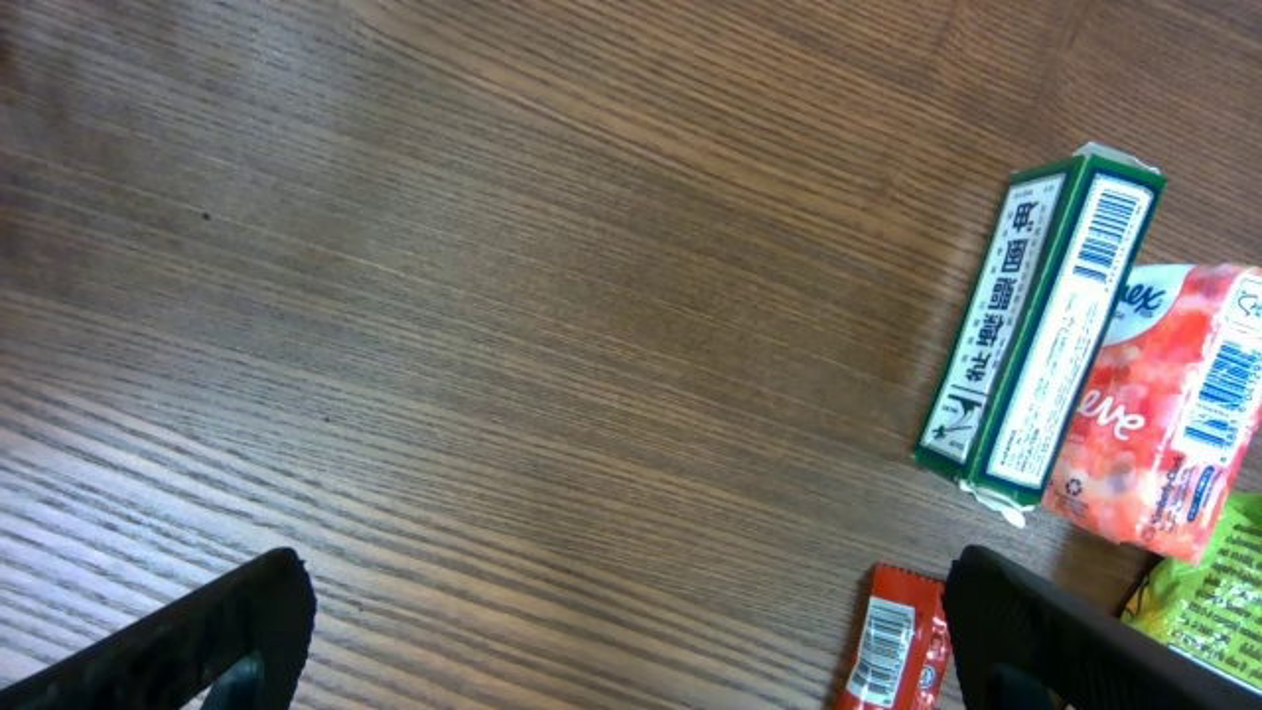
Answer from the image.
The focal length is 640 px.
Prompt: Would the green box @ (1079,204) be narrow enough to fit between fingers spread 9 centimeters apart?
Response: yes

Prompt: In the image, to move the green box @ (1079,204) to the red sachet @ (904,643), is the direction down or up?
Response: down

